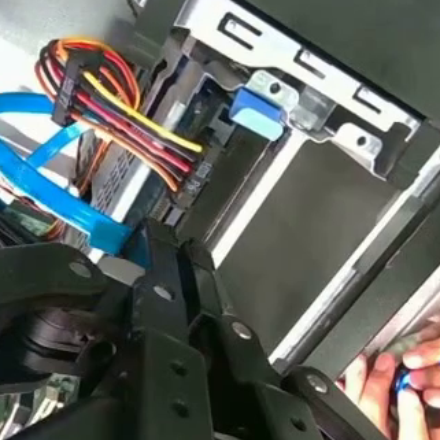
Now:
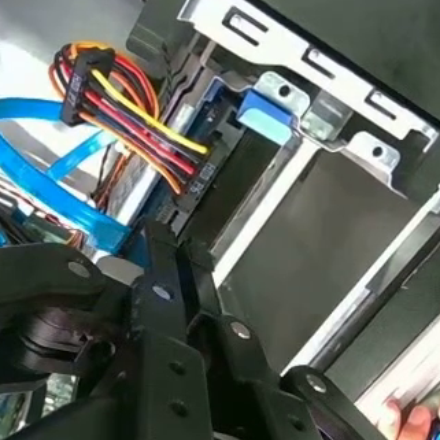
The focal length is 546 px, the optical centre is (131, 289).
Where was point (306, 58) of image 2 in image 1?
[298, 59]
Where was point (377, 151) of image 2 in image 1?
[361, 140]
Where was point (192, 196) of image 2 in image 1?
[189, 194]
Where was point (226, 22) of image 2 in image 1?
[221, 28]
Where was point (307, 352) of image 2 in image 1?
[298, 331]
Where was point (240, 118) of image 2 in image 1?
[233, 117]
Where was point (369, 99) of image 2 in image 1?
[356, 95]
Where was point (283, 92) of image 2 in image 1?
[273, 89]
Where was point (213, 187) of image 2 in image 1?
[207, 182]
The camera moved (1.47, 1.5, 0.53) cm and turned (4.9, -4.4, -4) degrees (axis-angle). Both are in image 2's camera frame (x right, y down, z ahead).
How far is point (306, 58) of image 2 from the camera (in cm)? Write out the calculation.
Match in image 1: (298, 59)
Lens distortion: small
Corrected for the turn = (298, 59) rotated by (-4.9, 4.4, 4) degrees = (353, 120)
Disparity in y = 120 - 58 = 62 px
Pixels from centre = 120 - 289 = -169 px
Depth = (focal length * move down - pixels from centre * move ahead) / disparity = (546 * 1.5 - (-169) * 0.53) / 62 = (819 - (-89.57)) / 62 = 908.57 / 62 = 14.7 cm
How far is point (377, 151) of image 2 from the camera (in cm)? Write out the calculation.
Match in image 1: (361, 140)
Lens distortion: small
Corrected for the turn = (361, 140) rotated by (-4.9, 4.4, 4) degrees = (416, 203)
Disparity in y = 203 - 151 = 52 px
Pixels from centre = 203 - 289 = -86 px
Depth = (focal length * move down - pixels from centre * move ahead) / disparity = (546 * 1.5 - (-86) * 0.53) / 52 = (819 - (-45.58)) / 52 = 864.58 / 52 = 16.6 cm
